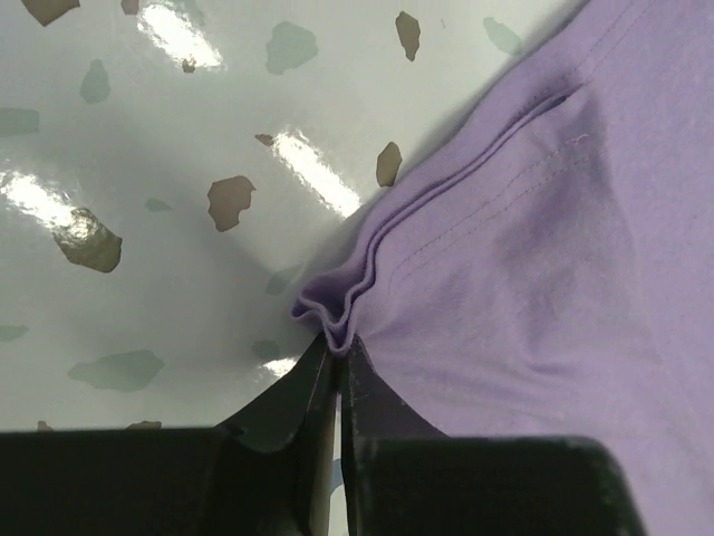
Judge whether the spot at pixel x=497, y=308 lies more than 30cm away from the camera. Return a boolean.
False
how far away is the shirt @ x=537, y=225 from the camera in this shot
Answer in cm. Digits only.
16.0
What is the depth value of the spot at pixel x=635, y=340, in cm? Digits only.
19.8
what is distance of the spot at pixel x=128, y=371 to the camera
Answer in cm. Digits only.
13.2
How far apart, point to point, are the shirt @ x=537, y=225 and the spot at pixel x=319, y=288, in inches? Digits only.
3.3
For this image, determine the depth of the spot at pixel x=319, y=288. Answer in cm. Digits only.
14.2
